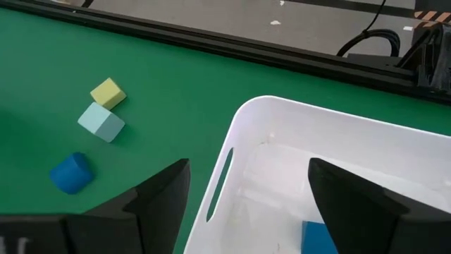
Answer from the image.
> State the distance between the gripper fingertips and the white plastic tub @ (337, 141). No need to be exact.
Roughly 11 centimetres
